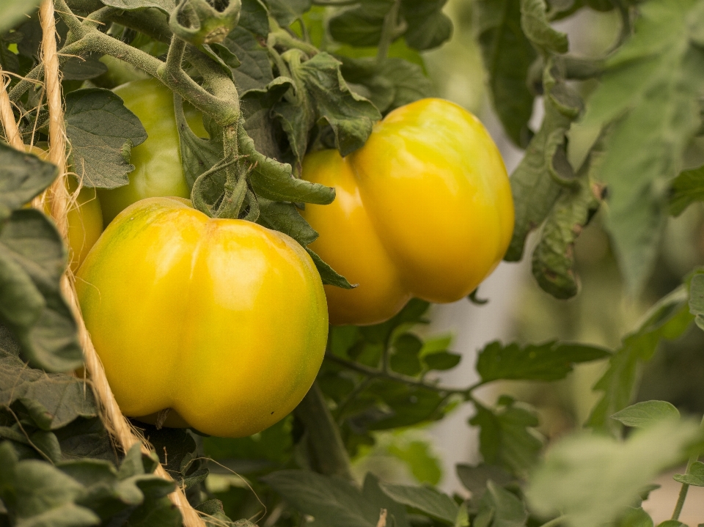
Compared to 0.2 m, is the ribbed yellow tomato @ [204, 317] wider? no
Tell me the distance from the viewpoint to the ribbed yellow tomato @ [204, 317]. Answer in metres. Its depth is about 0.324 m.
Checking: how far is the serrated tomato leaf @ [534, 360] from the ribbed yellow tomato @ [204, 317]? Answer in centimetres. 19.0 cm
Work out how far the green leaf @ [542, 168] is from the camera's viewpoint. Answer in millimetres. Maybe 447 mm.
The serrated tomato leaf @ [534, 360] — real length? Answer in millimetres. Estimated 58 mm.
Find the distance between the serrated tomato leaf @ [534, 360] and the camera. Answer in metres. That's 0.464 m.
